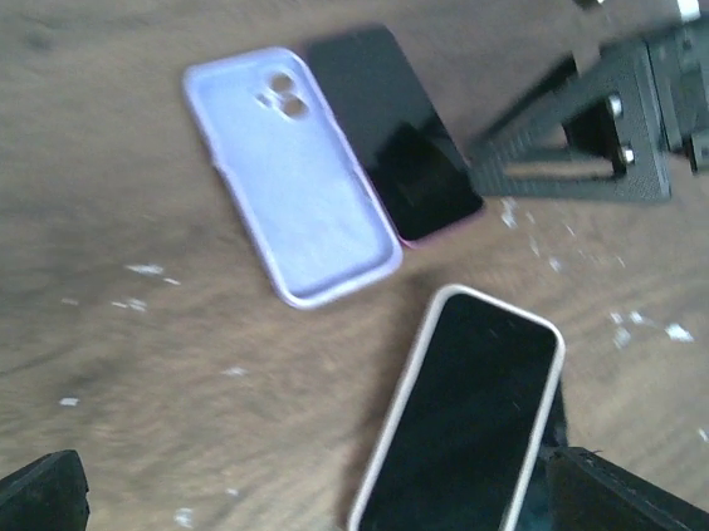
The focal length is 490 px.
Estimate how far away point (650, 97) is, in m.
0.192
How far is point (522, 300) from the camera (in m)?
0.314
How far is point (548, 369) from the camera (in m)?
0.270
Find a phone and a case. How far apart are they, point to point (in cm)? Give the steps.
Phone: pixel (434, 515), depth ≈ 24.6 cm
Case: pixel (304, 198), depth ≈ 28.7 cm
Offset in the image plane ≈ 18.0 cm
Depth offset = 28.7 − 24.6 = 4.1 cm
Distance = √(offset in the image plane² + depth offset²) = √(18.0² + 4.1²) = 18.5 cm
